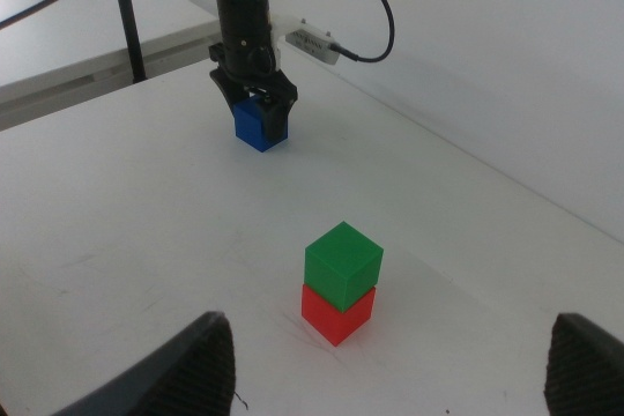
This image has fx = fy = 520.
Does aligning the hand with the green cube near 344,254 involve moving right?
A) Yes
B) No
B
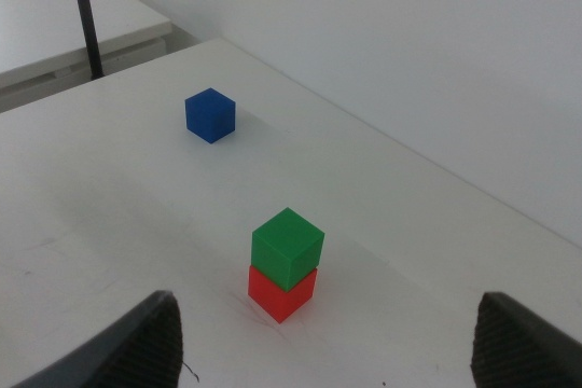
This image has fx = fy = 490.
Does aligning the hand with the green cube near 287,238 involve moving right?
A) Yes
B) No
B
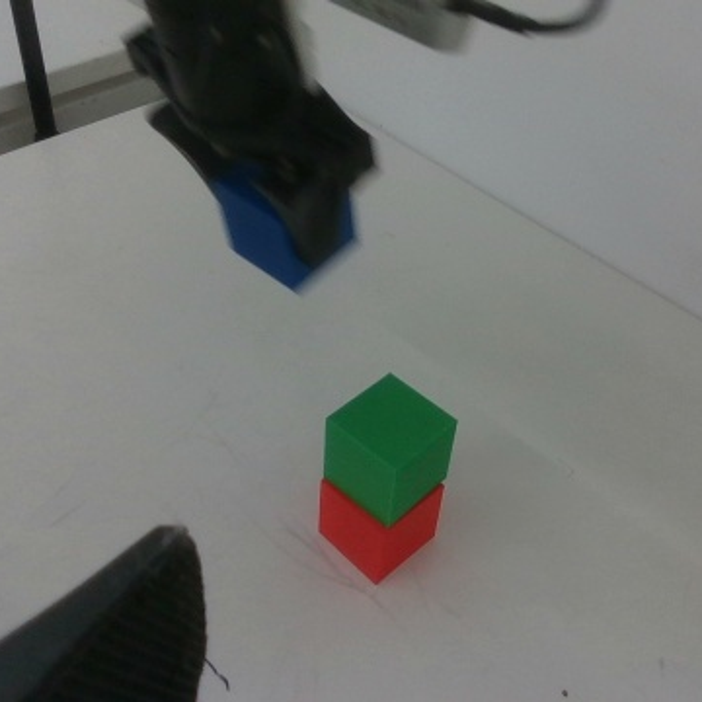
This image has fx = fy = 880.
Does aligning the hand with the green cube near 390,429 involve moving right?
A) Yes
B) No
B
